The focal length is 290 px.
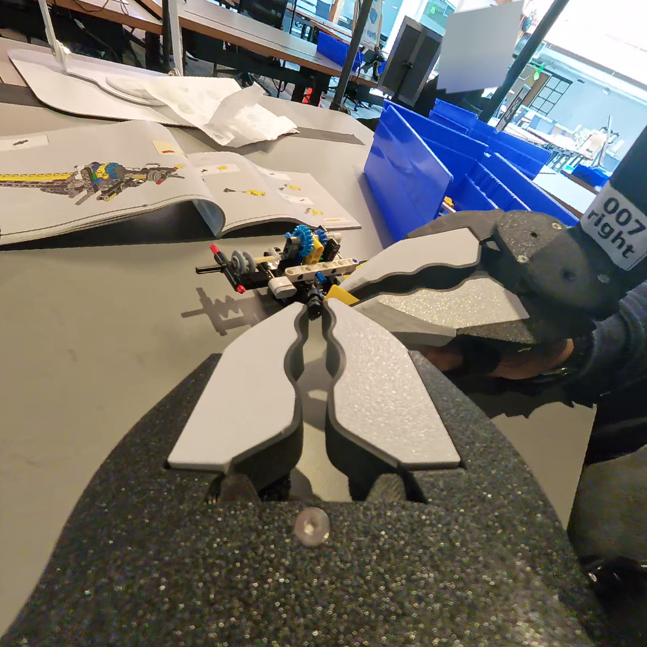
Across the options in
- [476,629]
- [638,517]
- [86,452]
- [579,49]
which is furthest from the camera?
[579,49]

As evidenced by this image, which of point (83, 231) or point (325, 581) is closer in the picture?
point (325, 581)

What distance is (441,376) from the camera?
0.284 feet

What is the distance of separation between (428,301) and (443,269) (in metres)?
0.028

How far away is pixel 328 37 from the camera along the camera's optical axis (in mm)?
2036

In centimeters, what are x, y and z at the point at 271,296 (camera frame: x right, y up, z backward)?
(-4.3, 2.2, -24.1)

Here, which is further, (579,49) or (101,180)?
(579,49)

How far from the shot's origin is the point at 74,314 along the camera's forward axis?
170 mm

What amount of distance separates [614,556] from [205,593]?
0.245m

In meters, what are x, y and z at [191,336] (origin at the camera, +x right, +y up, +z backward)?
(-0.087, -0.008, -0.189)

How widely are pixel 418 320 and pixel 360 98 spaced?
2783 mm

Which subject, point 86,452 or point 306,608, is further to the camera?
point 86,452

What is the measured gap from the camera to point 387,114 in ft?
1.480

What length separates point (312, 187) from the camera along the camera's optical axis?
1.310ft

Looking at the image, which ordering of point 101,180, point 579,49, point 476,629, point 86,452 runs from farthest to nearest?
point 579,49, point 101,180, point 86,452, point 476,629

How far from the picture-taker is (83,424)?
5.41 inches

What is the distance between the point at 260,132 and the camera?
41.9cm

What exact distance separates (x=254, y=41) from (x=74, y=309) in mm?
1955

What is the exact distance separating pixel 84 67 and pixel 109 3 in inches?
50.05

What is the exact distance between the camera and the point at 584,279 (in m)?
0.159

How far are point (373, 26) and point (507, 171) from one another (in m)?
2.793

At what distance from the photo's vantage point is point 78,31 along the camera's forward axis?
1105 millimetres

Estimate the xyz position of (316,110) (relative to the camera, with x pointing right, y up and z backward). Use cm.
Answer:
(-1.8, 49.6, -68.9)
